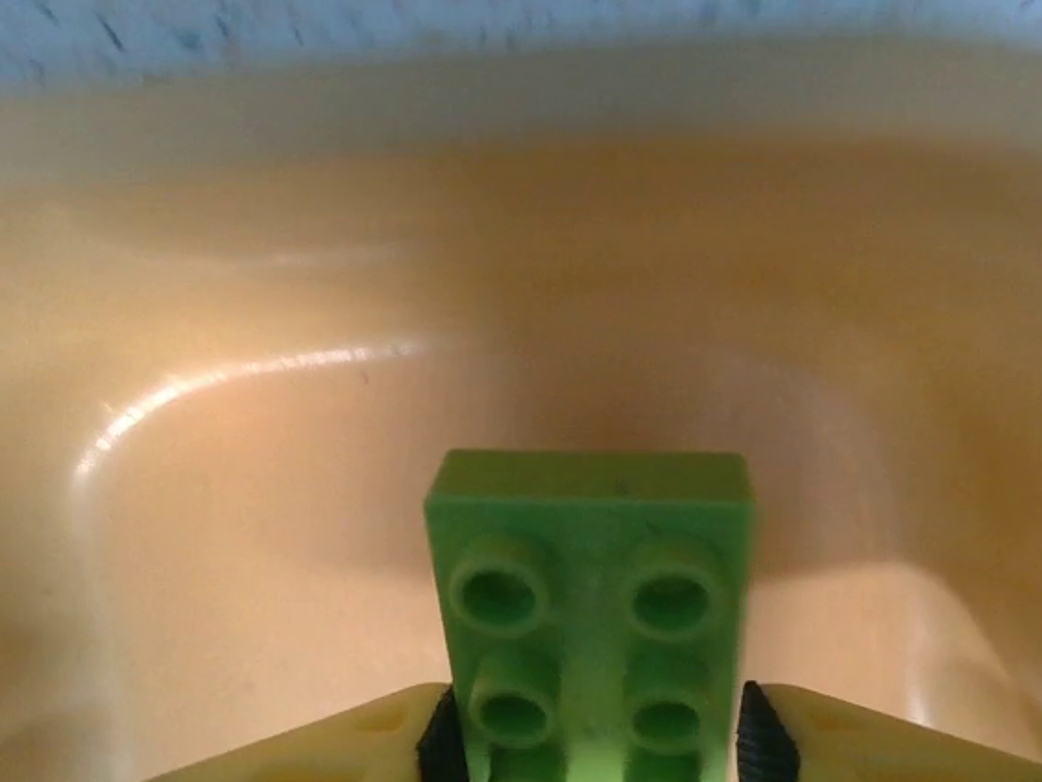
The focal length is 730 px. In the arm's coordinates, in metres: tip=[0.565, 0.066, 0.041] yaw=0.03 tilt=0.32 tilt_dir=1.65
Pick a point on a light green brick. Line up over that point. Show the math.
Light green brick: pixel (592, 555)
Spot straight below the gripper: (604, 719)
Offset right in the image ≈ -0.001 m
Offset up in the image ≈ 0.027 m
Image right, in the arm's axes = (cos(yaw), sin(yaw)) = (cos(0.03), sin(0.03)) = (1.000, 0.030)
Image up, in the arm's axes = (-sin(yaw), cos(yaw)) = (-0.030, 1.000)
Move = offset right · image right + offset up · image up = -0.001 · (1.000, 0.030) + 0.027 · (-0.030, 1.000) = (-0.002, 0.027) m
Target = tip + move = (0.565, 0.066) + (-0.002, 0.027) = (0.563, 0.093) m
Length of the move = √((-0.002)² + 0.027²) = 0.027 m
Lined up before the move (within 0.02 m)? 0.027 ≥ 0.02, so no
